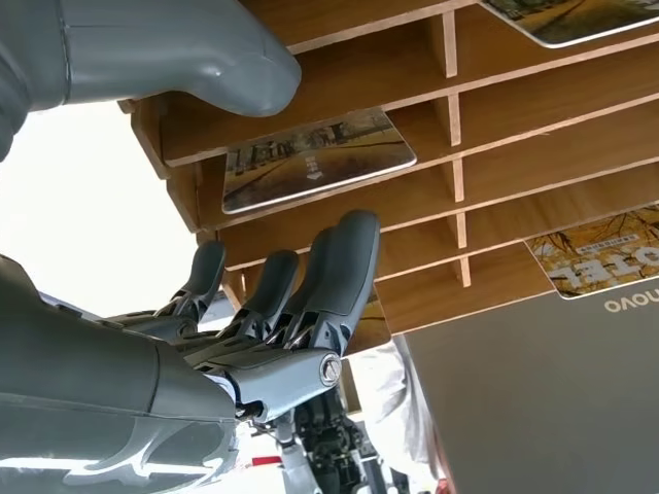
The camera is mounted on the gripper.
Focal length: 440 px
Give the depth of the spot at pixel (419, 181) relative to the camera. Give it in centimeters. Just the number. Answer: 18.2
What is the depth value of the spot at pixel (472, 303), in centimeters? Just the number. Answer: 20.9
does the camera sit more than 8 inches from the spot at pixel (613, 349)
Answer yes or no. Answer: yes
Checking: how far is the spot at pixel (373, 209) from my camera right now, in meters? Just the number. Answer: 0.179
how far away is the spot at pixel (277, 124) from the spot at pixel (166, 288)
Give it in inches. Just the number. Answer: 13.3
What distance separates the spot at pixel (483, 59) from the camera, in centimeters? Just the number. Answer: 14.6
